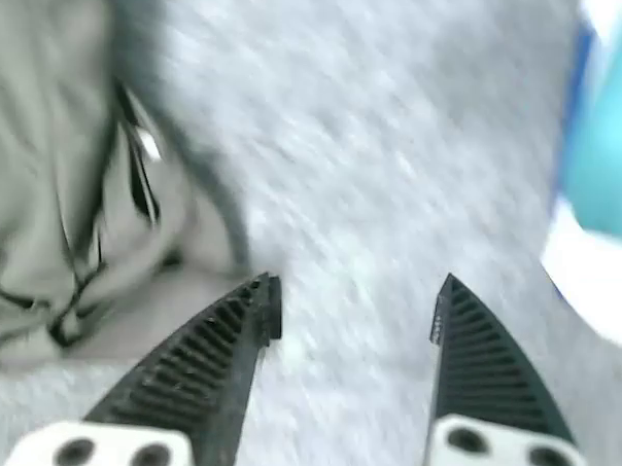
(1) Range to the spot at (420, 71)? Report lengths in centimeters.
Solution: 17.6
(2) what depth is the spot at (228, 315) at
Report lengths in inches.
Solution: 4.5
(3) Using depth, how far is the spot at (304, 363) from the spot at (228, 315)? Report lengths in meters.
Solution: 0.130
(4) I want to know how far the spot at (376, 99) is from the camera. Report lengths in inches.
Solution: 7.2
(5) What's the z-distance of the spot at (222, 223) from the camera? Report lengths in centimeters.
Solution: 20.7
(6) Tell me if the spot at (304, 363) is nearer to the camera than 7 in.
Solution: No
